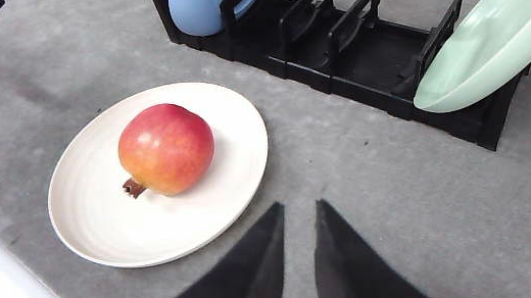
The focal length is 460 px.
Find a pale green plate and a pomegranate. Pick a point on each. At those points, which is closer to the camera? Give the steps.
Pale green plate: pixel (514, 16), depth ≈ 43.0 cm
Pomegranate: pixel (166, 150), depth ≈ 37.6 cm
Depths: 37.6 < 43.0
Answer: pomegranate
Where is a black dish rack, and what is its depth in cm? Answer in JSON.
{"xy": [309, 47], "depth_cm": 52.4}
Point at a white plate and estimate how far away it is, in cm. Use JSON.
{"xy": [224, 113], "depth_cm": 47.2}
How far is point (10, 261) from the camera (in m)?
0.399
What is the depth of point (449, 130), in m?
0.426
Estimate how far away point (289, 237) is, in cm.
38.1
